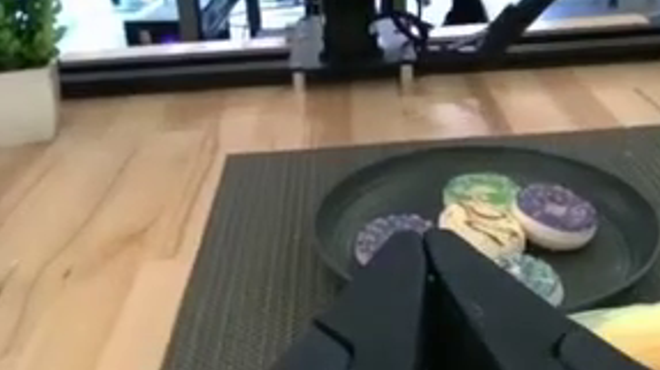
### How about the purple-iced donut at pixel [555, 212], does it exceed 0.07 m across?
no

